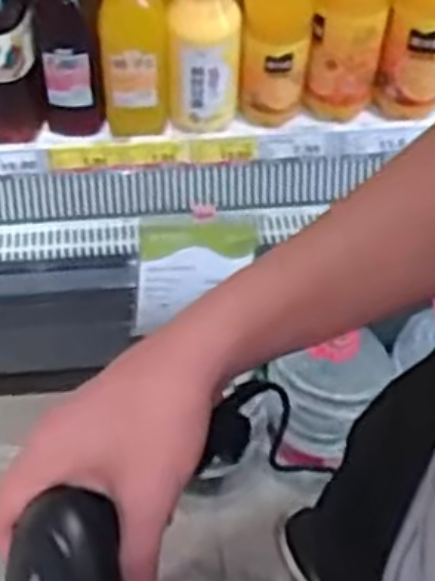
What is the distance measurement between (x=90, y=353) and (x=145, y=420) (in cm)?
98.8

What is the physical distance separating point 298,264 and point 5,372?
3.578ft

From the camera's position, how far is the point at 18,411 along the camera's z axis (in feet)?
5.320

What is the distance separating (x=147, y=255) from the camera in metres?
1.243

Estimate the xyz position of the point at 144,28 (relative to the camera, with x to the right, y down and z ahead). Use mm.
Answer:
(-92, -329, 1205)

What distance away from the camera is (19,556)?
1.576 feet

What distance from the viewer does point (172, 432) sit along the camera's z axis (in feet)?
1.532

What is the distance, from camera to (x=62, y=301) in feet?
4.267

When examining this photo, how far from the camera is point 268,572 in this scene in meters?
1.486

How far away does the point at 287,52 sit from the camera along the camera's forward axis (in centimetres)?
125.7

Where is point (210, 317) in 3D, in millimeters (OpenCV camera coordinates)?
(-3, 12, 463)

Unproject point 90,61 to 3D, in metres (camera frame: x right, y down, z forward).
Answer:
(-0.162, -0.292, 1.226)

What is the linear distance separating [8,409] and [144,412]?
120.1cm

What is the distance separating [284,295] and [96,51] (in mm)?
835

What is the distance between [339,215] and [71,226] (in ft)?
2.992

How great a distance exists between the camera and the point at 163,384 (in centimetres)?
46.4

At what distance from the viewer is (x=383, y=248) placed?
18.31 inches
